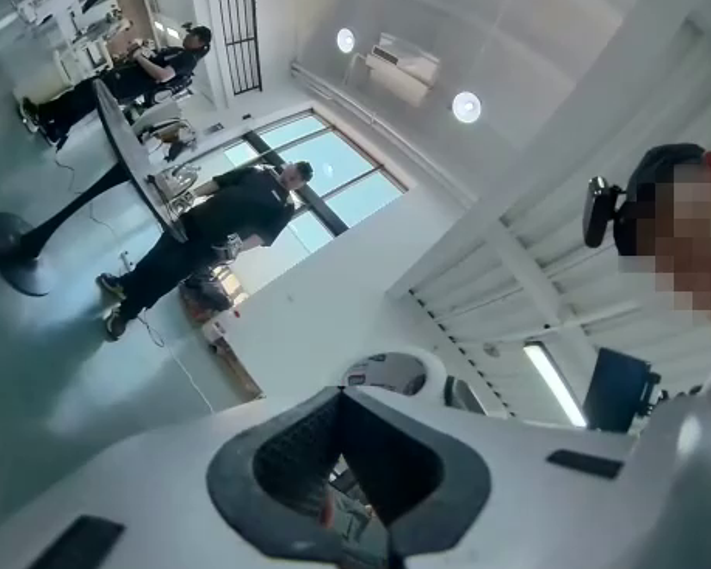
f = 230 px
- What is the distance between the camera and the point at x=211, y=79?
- 3.72 m
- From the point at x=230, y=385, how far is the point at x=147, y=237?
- 2.32 m
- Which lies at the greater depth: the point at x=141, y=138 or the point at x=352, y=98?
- the point at x=352, y=98
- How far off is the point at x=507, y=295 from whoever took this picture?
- 2.18 m
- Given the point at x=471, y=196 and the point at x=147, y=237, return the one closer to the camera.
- the point at x=147, y=237
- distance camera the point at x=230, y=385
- 2.31 m
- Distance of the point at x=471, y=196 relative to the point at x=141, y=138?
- 6.75 m
